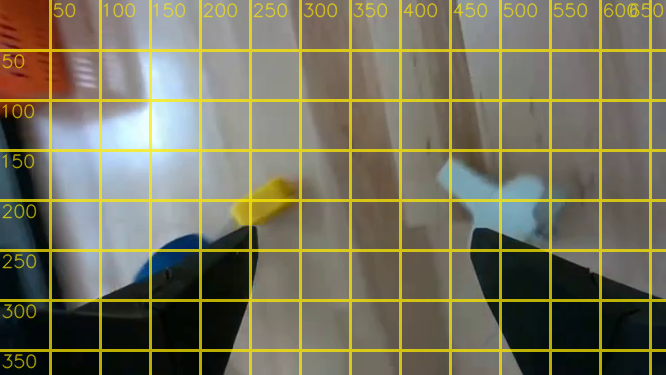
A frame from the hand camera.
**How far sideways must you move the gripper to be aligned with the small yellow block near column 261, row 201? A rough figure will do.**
5 cm left.

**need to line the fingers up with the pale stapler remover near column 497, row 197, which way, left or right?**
Right.

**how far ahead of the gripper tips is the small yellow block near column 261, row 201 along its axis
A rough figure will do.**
About 9 cm.

